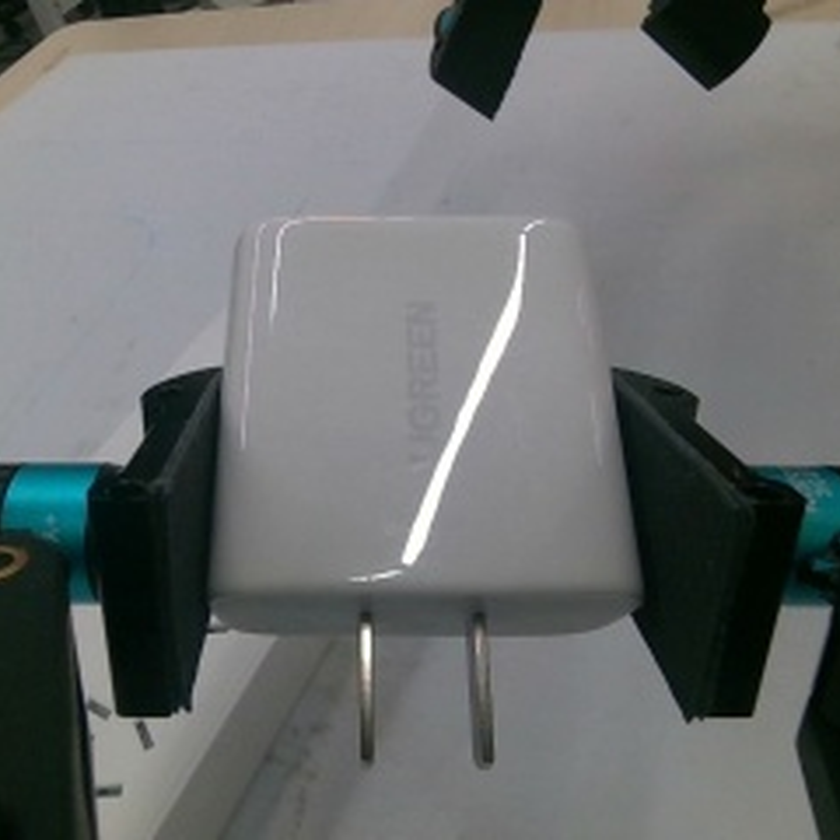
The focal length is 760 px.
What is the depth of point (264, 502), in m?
0.09
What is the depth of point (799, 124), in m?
0.33
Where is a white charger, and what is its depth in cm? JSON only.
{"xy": [421, 516], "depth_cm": 8.9}
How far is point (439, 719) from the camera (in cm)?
19.1
